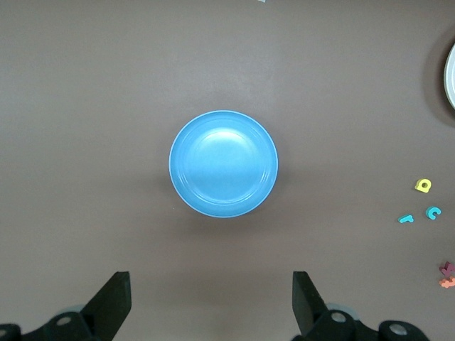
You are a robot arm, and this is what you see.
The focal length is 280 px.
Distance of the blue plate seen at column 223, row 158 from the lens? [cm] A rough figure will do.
~52 cm
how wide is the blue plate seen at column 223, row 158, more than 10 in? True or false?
false
